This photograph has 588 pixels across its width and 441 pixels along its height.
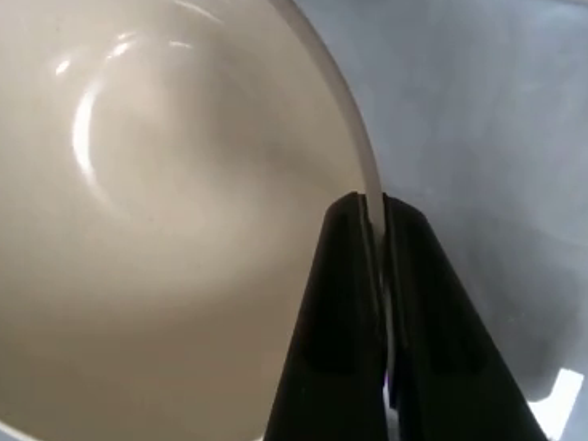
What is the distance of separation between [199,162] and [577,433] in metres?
0.700

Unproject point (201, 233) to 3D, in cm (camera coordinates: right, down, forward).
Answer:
(-2.7, 0.4, 15.6)

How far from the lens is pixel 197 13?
13.8 cm

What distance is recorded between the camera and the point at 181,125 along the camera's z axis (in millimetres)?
151

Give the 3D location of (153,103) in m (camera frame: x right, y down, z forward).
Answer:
(-0.039, -0.033, 0.152)

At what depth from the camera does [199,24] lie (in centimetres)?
13.8

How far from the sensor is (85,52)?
15.0cm

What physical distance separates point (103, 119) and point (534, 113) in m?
0.553

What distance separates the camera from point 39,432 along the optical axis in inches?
5.54

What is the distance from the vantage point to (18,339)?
153 mm

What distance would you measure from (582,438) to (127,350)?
697mm

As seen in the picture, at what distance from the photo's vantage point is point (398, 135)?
0.648 meters

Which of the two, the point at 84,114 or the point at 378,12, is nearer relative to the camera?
the point at 84,114

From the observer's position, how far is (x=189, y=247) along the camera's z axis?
157 mm

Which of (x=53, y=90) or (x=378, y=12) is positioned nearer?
(x=53, y=90)

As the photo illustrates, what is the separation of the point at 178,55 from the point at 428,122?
1.744 ft

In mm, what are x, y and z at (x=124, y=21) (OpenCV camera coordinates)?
(-45, -53, 144)

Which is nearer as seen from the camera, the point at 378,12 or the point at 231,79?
the point at 231,79

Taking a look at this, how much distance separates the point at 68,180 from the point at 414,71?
1.760ft

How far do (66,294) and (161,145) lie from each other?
0.052 m

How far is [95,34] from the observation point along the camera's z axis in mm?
147
